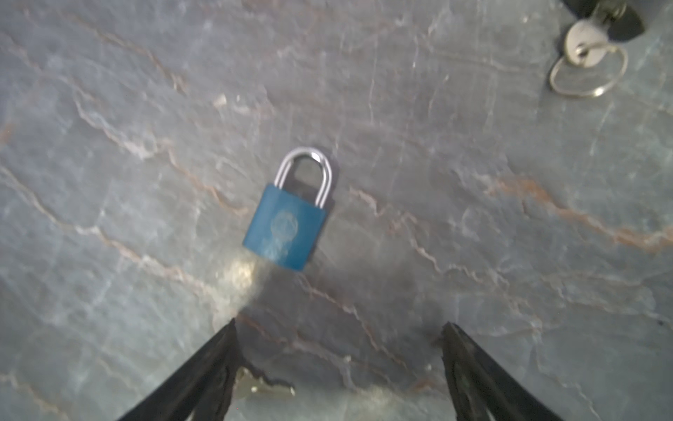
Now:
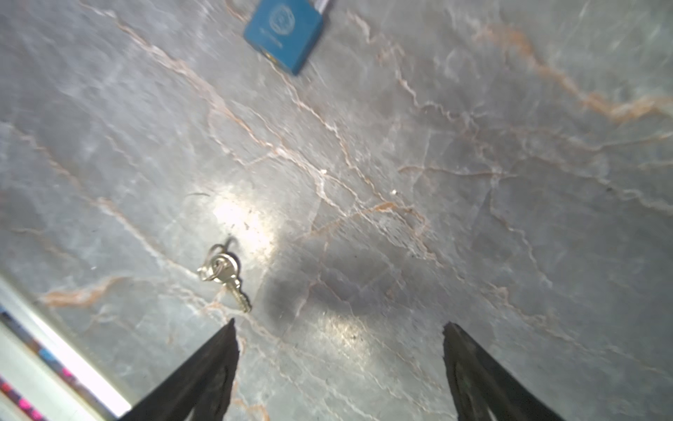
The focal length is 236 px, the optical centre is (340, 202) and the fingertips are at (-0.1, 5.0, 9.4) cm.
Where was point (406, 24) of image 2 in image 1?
[413, 190]
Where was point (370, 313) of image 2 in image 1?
out of view
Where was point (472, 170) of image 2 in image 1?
[510, 329]
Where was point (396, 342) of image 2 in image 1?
out of view
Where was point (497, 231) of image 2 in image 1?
[550, 390]
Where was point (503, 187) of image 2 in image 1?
[548, 341]
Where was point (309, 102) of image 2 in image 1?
[322, 287]
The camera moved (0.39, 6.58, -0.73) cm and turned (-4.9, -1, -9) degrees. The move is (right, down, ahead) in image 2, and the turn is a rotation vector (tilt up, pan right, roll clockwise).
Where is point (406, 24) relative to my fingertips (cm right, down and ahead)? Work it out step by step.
Match in image 1: (413, 190)
Lens distortion: small
Without the rotation = (413, 190) rotated by (4.9, 1, 9) degrees = (421, 182)
Shift in y = 182 − 24 = 158 px
Pixels from centre = 182 − 202 = -20 px
Depth = (focal length × move down − pixels from centre × move ahead) ÷ shift = (236 × 6.58 − (-20) × (-0.73)) ÷ 158 = (1552.88 − 14.6) ÷ 158 = 1538.28 ÷ 158 = 9.7 cm
Right of the camera ≈ 2.7 cm
Down from the camera ≈ -6.9 cm
Offset = (right, down, depth) − fingertips = (2.7, -6.9, 9.7) − (-0.1, 5.0, 9.4) = (2.8, -11.9, 0.3) cm
Between the fingers? no
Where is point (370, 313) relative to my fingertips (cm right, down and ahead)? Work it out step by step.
Match in image 1: out of view, so can't triangulate
Estimated depth ≈ 11.7 cm
Right of the camera ≈ 1.5 cm
Down from the camera ≈ 5.1 cm
Offset = (right, down, depth) − fingertips = (1.5, 5.1, 11.7) − (-0.1, 5.0, 9.4) = (1.6, 0.1, 2.3) cm
Between the fingers? no
